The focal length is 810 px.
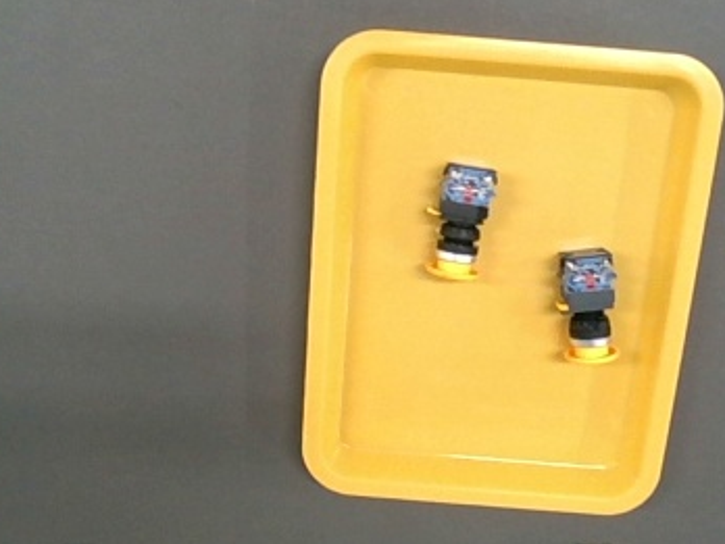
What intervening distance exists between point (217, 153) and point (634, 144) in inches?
11.53

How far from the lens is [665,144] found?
1.833 ft

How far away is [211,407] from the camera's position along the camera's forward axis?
2.045ft

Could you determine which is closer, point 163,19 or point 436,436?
point 163,19

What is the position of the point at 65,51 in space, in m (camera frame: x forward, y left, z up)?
(0.567, 0.207, 0.154)

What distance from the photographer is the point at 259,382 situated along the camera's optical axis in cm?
61.6

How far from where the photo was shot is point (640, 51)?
547 millimetres

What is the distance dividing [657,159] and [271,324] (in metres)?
0.301

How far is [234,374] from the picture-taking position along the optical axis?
616 mm

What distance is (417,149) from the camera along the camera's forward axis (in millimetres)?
566

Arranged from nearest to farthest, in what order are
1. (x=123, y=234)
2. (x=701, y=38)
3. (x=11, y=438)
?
(x=701, y=38) < (x=123, y=234) < (x=11, y=438)

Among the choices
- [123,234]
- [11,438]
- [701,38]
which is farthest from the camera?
[11,438]

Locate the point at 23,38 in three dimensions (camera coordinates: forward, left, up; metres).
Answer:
(0.567, 0.236, 0.163)

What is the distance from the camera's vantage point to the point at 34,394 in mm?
628

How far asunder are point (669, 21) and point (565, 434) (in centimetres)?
30.5

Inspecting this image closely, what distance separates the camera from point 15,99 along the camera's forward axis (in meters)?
0.577

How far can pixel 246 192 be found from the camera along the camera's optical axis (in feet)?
1.914

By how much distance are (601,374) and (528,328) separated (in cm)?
6.6

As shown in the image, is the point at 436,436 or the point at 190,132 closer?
the point at 190,132

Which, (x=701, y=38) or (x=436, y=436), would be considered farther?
(x=436, y=436)

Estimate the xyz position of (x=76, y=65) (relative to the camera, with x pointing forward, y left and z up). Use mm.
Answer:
(569, 200, 144)

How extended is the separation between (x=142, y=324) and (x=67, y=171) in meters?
0.124

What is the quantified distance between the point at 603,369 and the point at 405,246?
0.575 ft
